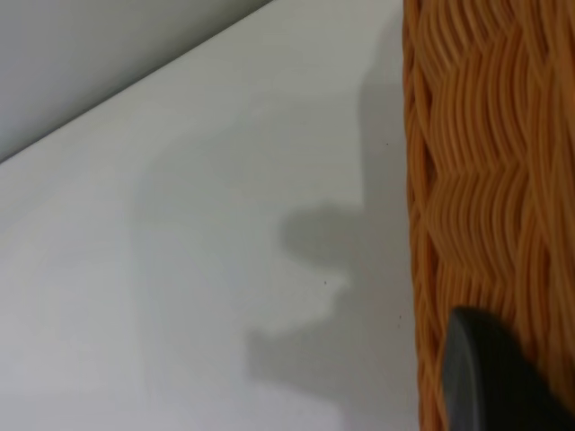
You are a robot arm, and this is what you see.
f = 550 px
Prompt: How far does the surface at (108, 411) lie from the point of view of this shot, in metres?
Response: 0.316 m.

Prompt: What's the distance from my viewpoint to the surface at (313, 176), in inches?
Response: 12.5 in.

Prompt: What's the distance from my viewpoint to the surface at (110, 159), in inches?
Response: 13.2 in.

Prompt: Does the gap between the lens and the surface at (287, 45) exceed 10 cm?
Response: Yep.

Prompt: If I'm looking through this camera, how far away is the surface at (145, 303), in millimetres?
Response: 320 mm.

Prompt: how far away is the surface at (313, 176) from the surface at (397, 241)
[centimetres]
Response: 6.0 cm.

